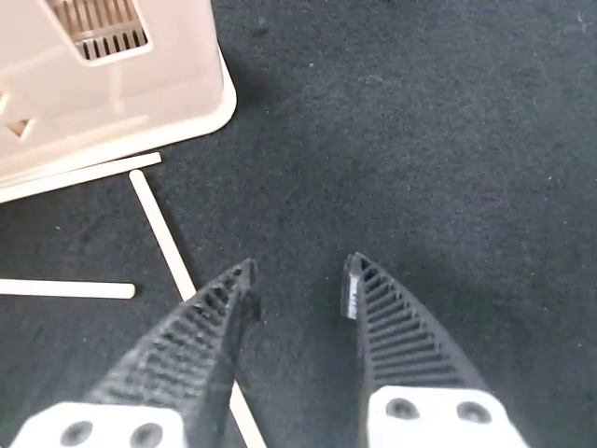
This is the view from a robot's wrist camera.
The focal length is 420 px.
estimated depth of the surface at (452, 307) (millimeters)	173
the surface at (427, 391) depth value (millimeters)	84
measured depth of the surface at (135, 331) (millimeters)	165
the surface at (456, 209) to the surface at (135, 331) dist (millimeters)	143
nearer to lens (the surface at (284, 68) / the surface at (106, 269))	surface at (106, 269)
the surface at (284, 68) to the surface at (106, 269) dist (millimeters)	123
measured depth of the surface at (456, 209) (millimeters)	187
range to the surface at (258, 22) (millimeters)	215
